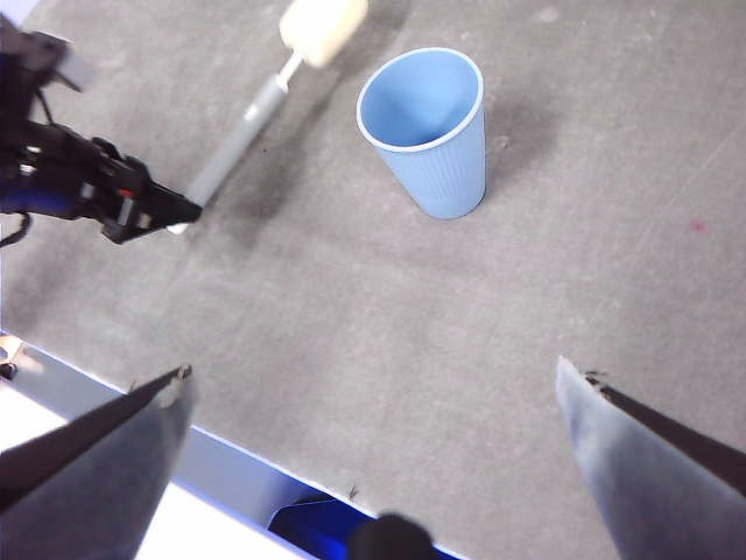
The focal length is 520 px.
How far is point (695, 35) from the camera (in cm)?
41.1
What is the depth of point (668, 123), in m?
0.388
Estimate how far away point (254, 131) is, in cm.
51.8
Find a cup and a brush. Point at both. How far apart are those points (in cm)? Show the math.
Cup: at (426, 131), depth ≈ 40.7 cm
Brush: at (252, 117), depth ≈ 51.5 cm
Gap in the image plane ≈ 16.7 cm
Depth gap = 51.5 - 40.7 = 10.8 cm
Total distance = √(gap in the image plane² + depth gap²) = √(16.7² + 10.8²) = 19.9 cm
